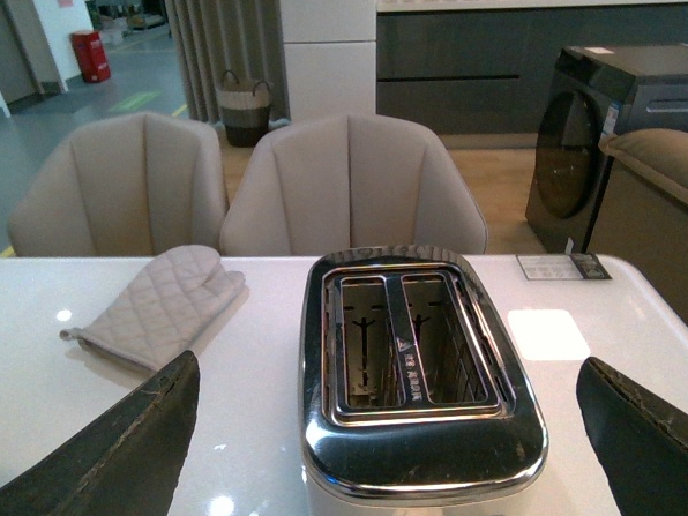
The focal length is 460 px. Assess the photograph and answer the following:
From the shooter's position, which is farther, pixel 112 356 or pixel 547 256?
pixel 547 256

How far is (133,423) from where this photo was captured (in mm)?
75

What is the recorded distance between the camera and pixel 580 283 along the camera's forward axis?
71.0 centimetres

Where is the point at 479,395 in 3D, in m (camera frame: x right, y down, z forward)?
(0.092, 0.094, 0.309)

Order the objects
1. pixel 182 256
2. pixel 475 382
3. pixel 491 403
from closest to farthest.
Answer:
1. pixel 491 403
2. pixel 475 382
3. pixel 182 256

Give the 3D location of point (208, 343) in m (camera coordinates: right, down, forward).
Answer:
(-0.180, 0.114, 0.611)

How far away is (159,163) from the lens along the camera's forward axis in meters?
0.96

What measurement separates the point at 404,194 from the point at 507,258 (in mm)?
246

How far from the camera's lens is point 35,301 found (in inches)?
27.36

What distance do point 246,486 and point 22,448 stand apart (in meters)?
0.24

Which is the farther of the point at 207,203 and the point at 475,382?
the point at 207,203

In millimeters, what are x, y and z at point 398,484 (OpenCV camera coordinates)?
(29, 121, 241)

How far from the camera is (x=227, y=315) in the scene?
25.98 inches

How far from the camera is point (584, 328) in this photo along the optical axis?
624mm

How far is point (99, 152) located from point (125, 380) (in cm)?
60.1

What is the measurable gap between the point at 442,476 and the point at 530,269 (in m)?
0.56

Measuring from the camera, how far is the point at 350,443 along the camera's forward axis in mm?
260

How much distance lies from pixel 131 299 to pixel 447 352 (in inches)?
18.02

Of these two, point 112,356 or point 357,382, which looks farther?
point 112,356

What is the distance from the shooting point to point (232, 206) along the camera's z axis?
2.828 feet

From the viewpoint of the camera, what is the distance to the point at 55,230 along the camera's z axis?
0.95 meters

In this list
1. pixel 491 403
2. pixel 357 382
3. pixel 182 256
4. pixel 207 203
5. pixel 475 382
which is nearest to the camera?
pixel 491 403

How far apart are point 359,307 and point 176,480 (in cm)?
33.2
